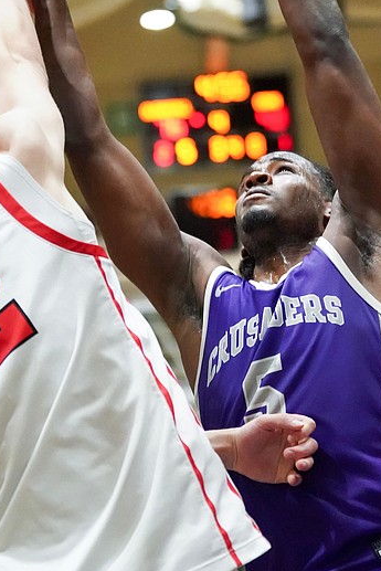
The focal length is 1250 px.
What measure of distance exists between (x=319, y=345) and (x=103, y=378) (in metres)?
1.05

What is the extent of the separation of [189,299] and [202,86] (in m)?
10.4

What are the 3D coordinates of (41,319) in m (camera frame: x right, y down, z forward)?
(-0.33, 0.08, 2.79)

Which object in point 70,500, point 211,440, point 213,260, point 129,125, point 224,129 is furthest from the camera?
point 129,125

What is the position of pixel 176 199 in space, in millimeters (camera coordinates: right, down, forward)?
(-162, -975, 14070)

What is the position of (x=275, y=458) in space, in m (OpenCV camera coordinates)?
(0.23, 0.48, 3.45)

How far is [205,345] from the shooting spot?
13.0ft

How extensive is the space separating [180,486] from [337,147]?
4.75ft

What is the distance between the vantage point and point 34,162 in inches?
117

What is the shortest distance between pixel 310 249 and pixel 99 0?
11.0 meters

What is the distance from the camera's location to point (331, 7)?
3954 millimetres

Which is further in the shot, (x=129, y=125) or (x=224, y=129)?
(x=129, y=125)

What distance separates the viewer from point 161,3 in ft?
54.7

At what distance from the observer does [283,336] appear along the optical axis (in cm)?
373

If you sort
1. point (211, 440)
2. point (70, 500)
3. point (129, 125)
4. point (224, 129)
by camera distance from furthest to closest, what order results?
1. point (129, 125)
2. point (224, 129)
3. point (211, 440)
4. point (70, 500)

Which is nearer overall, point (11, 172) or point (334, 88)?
point (11, 172)

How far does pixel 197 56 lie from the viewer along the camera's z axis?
18.1 metres

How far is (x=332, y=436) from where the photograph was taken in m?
3.56

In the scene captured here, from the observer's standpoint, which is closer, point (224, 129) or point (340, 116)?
point (340, 116)

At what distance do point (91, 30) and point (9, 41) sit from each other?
49.9 ft

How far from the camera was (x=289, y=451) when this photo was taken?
343 centimetres

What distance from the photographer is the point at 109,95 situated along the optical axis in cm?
1817

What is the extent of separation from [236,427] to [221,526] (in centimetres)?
93
